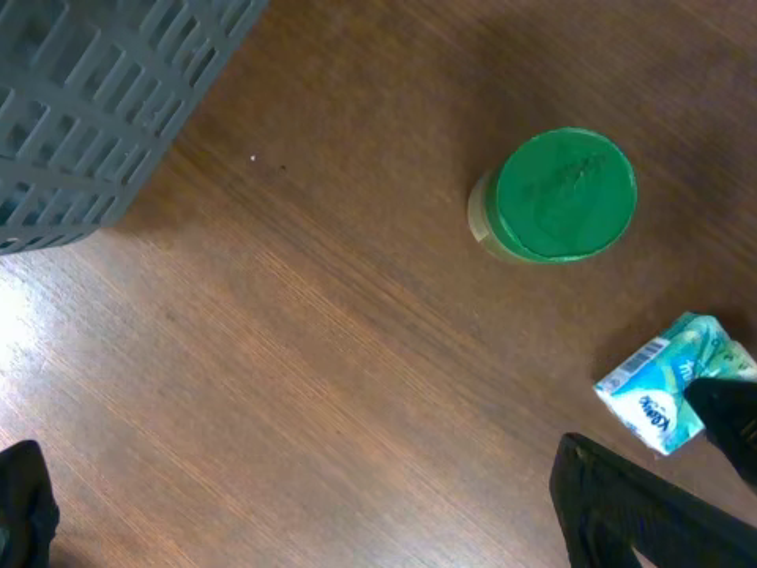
### For the green-lidded jar, what's the left/right correction for the gripper? Give it in m. Roughly is fine.
Roughly 0.12 m right.

### Question for the scene: gripper goes 0.1 m ahead in its facing direction — is the green-lidded jar still beyond it? Yes or no?
Yes

